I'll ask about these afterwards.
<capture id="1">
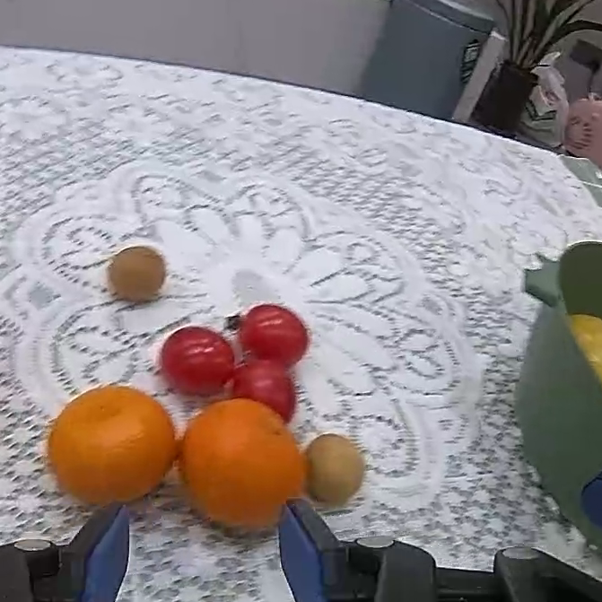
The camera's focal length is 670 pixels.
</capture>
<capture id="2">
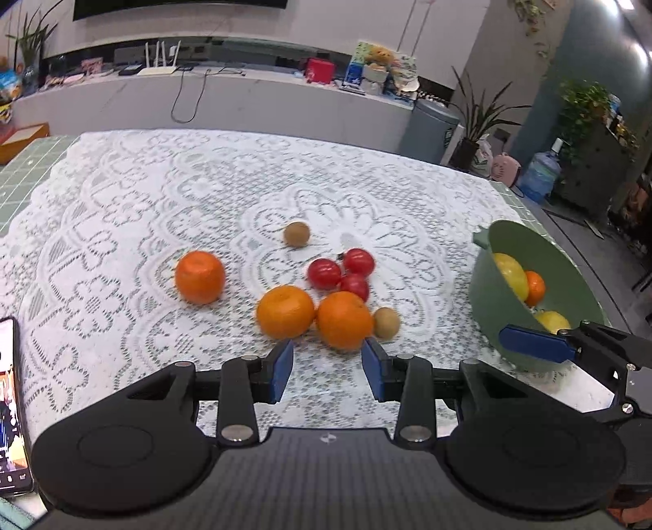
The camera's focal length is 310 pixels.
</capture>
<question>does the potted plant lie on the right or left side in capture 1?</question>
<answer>right</answer>
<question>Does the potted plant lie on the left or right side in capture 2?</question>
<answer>right</answer>
